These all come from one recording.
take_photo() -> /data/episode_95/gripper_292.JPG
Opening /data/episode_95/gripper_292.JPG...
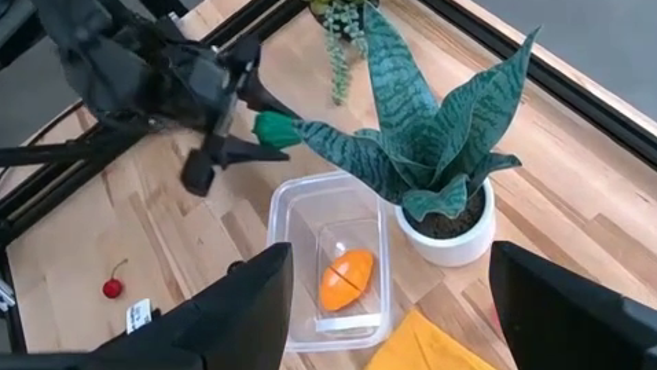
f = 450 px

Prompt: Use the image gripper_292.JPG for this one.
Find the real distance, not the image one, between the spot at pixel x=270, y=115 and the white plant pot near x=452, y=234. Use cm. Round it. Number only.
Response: 24

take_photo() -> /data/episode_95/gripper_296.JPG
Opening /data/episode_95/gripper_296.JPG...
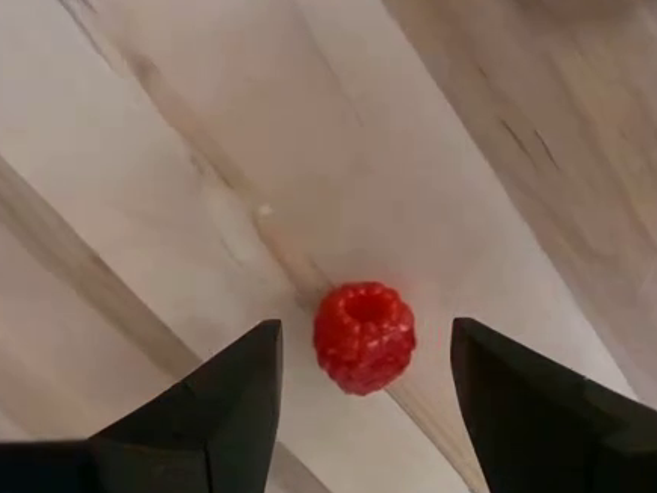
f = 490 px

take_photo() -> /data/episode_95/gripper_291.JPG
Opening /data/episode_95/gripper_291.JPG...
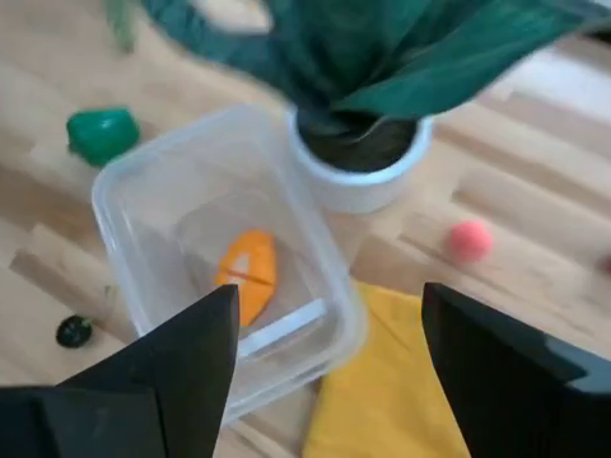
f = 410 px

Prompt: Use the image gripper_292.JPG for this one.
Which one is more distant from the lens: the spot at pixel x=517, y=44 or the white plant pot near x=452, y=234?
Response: spot at pixel x=517, y=44

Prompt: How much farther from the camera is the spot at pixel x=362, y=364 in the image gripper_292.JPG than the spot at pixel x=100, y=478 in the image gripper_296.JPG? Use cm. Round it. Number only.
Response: 42

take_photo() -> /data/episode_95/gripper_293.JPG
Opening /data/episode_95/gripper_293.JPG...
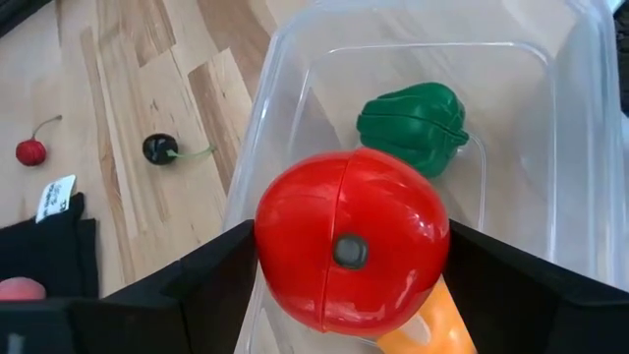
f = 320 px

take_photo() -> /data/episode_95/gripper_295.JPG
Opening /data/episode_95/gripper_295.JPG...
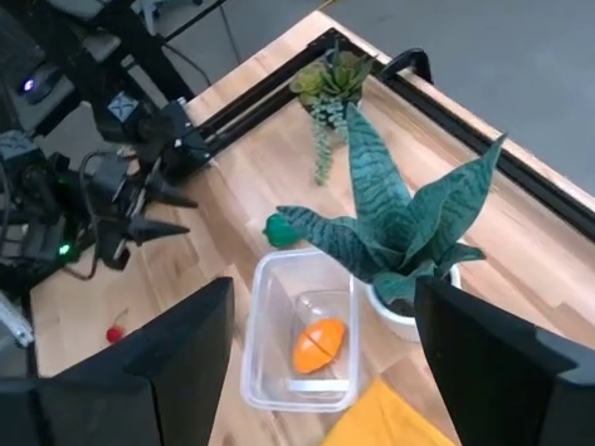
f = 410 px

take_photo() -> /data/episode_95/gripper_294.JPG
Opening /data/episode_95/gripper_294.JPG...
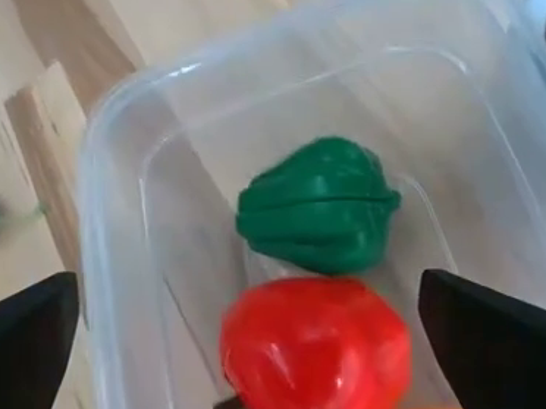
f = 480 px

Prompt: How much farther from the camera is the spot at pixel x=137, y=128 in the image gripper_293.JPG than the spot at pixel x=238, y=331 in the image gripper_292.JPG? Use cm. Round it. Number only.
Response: 20

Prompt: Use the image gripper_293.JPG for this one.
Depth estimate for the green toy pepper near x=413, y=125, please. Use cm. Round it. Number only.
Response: 15

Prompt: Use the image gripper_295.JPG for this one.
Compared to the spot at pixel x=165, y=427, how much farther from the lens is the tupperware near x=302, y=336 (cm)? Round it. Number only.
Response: 42

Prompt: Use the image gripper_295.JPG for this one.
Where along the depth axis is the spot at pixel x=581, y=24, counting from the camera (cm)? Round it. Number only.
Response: 166

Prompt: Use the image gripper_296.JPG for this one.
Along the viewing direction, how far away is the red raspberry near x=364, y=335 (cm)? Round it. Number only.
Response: 11

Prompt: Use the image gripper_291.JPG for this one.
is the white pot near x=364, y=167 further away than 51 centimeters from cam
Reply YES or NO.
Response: NO

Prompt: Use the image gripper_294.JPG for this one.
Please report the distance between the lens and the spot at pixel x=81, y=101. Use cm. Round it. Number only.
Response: 25

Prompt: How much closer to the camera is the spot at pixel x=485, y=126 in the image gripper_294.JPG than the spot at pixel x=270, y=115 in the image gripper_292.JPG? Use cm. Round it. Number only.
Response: 31

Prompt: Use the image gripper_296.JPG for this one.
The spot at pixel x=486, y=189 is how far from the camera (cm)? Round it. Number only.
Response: 11

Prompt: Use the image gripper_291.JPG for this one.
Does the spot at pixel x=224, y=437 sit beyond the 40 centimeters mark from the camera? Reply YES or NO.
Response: NO

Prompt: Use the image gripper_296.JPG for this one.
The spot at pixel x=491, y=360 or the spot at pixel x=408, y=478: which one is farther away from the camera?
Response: spot at pixel x=408, y=478

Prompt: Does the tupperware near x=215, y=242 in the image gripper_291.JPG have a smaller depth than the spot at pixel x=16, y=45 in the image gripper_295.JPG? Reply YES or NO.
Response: YES

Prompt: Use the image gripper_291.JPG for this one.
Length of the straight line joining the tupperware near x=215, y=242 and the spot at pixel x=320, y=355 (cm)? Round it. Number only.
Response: 12

